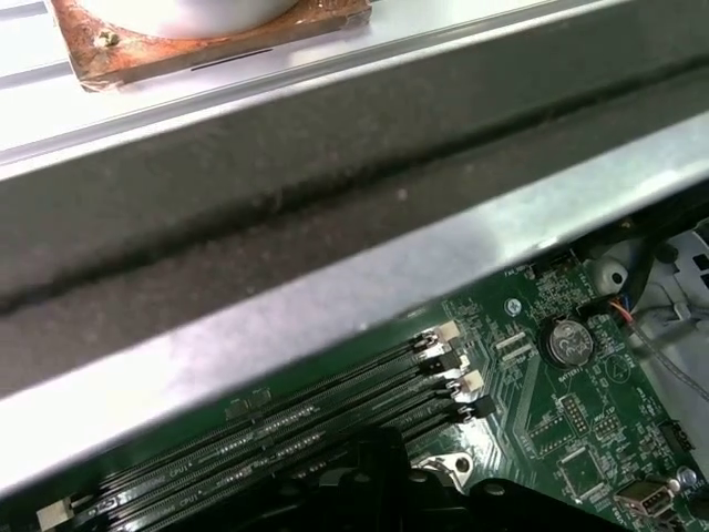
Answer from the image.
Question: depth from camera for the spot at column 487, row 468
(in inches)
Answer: About 6.8 inches

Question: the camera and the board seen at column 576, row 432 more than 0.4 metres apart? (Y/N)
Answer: N

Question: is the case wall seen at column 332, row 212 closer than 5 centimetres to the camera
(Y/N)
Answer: Y

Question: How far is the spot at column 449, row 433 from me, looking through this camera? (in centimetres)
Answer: About 17.4 centimetres

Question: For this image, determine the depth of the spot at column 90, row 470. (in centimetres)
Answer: About 15.1 centimetres

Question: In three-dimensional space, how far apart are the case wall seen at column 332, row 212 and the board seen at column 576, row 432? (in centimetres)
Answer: About 19.2 centimetres

